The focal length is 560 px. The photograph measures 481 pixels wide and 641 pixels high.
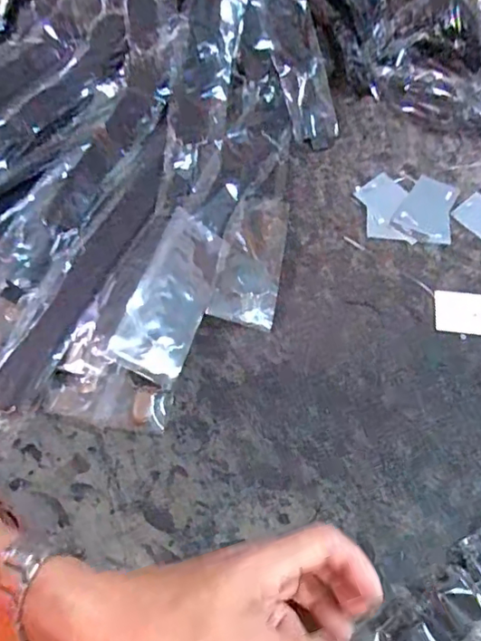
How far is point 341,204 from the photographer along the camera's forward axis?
0.508 metres

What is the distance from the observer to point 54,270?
449 millimetres

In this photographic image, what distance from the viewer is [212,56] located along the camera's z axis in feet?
1.772

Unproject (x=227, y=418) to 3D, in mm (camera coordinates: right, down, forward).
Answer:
(-9, 73, 396)

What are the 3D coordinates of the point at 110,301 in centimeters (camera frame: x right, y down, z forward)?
(-9.4, -1.1, 42.0)

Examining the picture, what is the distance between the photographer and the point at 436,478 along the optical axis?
1.201 feet

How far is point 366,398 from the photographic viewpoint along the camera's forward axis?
0.405 meters

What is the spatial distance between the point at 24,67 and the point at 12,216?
181 mm

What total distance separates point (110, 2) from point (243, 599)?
54.2 centimetres

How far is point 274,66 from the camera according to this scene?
1.823 feet

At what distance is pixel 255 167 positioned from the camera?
0.510 meters

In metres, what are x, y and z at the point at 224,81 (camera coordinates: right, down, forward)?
(-0.012, -0.204, 0.537)

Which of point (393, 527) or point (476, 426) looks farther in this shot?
point (476, 426)

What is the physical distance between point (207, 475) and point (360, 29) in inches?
18.57

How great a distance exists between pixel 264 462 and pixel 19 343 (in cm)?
19.7

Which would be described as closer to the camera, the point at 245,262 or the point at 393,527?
the point at 393,527

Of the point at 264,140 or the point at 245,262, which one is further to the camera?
the point at 264,140

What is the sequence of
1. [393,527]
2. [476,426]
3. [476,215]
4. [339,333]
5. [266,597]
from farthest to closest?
[476,215]
[339,333]
[476,426]
[393,527]
[266,597]

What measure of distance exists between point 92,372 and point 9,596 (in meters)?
0.182

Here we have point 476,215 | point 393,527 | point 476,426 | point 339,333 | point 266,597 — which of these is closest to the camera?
point 266,597

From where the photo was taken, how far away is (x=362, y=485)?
36.4 cm

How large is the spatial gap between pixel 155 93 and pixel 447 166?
0.270m

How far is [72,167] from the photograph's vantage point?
1.639 ft
